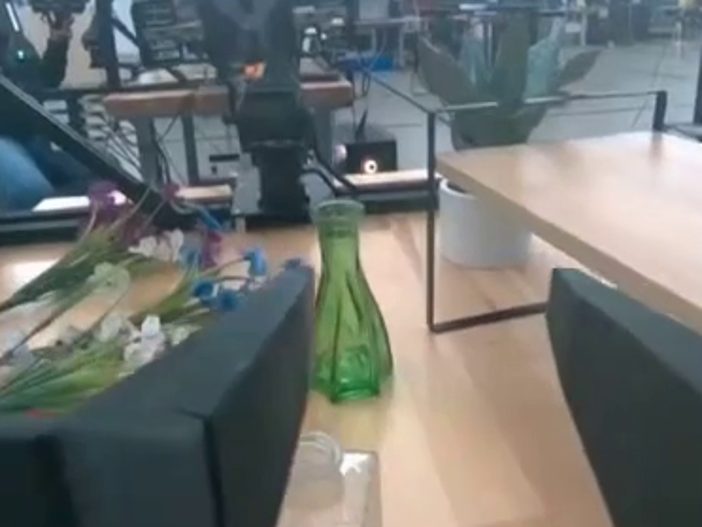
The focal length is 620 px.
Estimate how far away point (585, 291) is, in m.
0.093
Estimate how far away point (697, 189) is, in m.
0.358
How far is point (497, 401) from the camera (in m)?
0.410
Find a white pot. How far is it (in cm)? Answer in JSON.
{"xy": [482, 238], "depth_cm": 59.6}
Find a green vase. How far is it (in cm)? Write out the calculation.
Position in the image: (351, 352)
Edge pixels: (352, 201), (352, 399)
Apparent span = 399 - 201 = 198 px
Physical span ≈ 13.4 cm
Depth = focal length × physical span / apparent span = 620 × 13.4 / 198 = 42.0 cm
